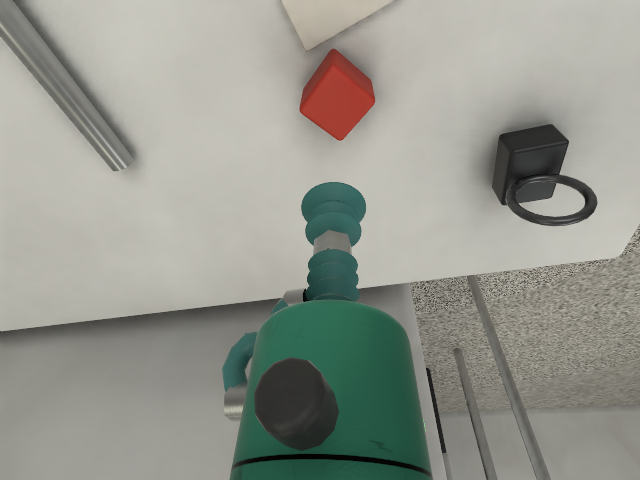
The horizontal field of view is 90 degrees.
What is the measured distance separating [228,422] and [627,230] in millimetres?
567

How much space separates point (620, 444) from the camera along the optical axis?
8.459 ft

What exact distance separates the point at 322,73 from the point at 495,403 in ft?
11.227

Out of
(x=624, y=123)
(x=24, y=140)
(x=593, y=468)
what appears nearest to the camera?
(x=624, y=123)

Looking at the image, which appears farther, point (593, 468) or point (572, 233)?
point (593, 468)

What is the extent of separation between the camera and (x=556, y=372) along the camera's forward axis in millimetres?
2328

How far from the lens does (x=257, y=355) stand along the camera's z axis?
2.85 inches

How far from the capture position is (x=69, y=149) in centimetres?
25.7

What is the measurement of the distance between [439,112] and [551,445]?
356.0 cm

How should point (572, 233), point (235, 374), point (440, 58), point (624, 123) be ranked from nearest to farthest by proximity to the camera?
point (235, 374), point (440, 58), point (624, 123), point (572, 233)

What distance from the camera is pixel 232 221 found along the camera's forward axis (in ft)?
1.006

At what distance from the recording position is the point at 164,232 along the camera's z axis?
0.321m

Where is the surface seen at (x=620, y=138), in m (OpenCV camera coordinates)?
(0.217, -0.073, 0.233)

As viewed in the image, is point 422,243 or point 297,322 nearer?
point 297,322

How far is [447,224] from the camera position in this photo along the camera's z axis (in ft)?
0.980

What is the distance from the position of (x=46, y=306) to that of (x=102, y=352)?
0.307 metres

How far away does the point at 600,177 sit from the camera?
0.256m

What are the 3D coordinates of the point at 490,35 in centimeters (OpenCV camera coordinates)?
(10.1, -12.1, 19.0)

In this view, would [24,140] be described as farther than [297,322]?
Yes

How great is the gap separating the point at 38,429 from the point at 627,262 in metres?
2.123

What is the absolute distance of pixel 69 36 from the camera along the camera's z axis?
19.9cm

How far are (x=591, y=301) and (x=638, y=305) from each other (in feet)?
0.844

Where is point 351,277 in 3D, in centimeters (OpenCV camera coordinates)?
(0.9, 1.1, 9.7)
